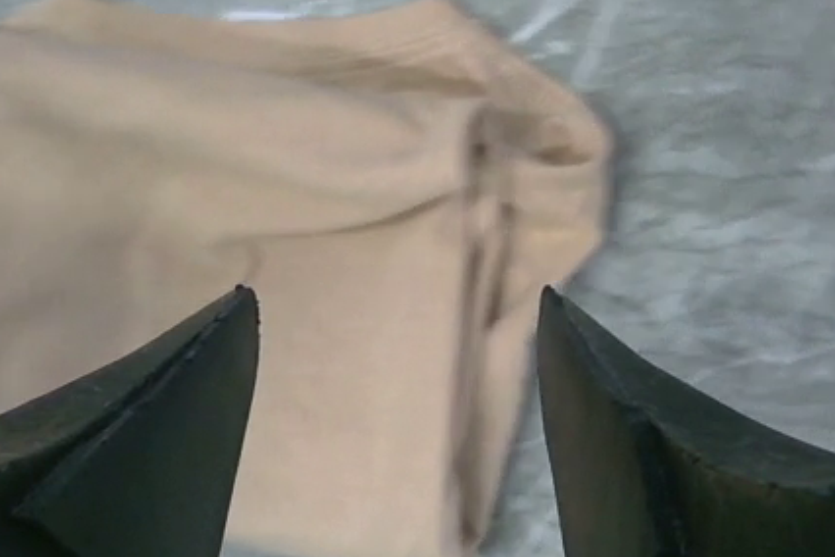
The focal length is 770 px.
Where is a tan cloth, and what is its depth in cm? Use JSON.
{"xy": [377, 169], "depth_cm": 25.9}
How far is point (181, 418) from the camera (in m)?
0.103
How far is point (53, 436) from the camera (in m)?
0.079
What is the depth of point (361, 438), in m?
0.294
